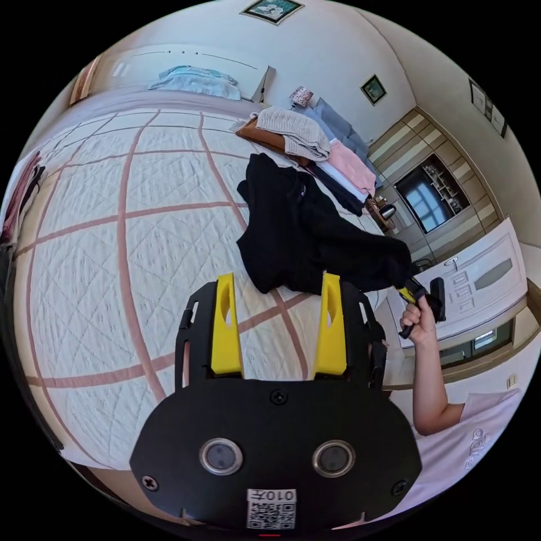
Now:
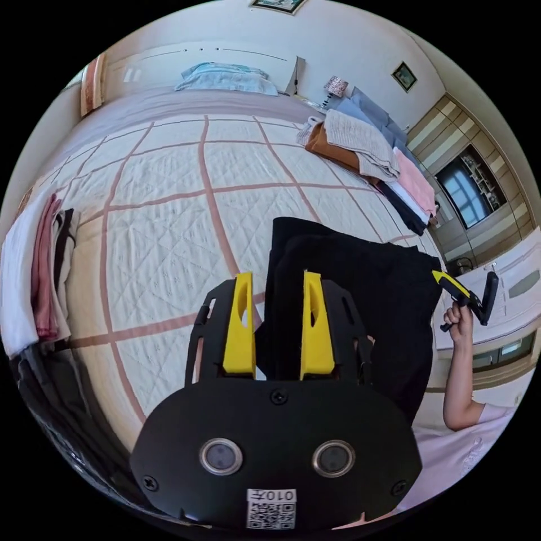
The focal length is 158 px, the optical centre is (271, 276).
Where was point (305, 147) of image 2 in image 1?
[236, 132]
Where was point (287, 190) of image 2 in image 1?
[195, 154]
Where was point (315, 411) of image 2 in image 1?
on the gripper
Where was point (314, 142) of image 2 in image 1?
[243, 128]
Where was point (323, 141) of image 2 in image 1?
[252, 126]
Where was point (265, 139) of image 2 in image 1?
[199, 126]
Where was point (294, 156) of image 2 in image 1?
[219, 137]
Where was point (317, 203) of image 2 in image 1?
[222, 164]
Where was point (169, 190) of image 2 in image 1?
[105, 155]
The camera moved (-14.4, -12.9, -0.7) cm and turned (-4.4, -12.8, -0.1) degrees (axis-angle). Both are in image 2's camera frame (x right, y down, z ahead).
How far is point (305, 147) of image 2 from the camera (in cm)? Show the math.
Same point in image 1: (236, 132)
Lens distortion: too large to triangulate
Depth by eye ≈ 40.1 cm
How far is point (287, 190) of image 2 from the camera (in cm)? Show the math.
Same point in image 1: (195, 154)
Lens distortion: too large to triangulate
Depth by eye ≈ 29.4 cm
